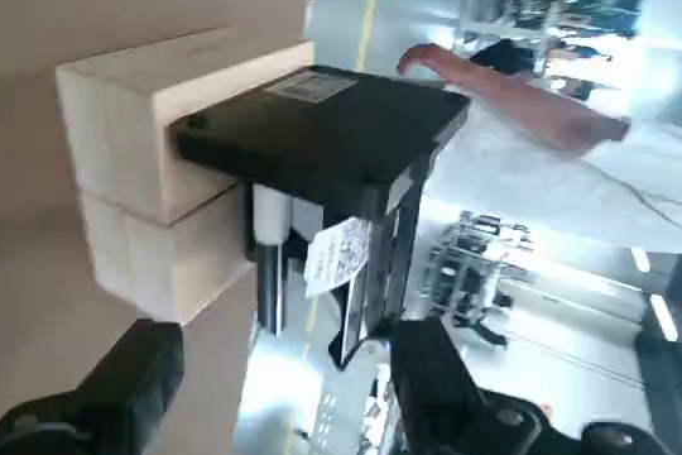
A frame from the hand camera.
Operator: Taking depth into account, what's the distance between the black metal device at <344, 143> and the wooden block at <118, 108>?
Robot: Approx. 0.152 metres
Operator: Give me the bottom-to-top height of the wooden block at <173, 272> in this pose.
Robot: Approx. 0.098 metres
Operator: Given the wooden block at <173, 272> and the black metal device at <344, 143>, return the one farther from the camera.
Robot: The wooden block
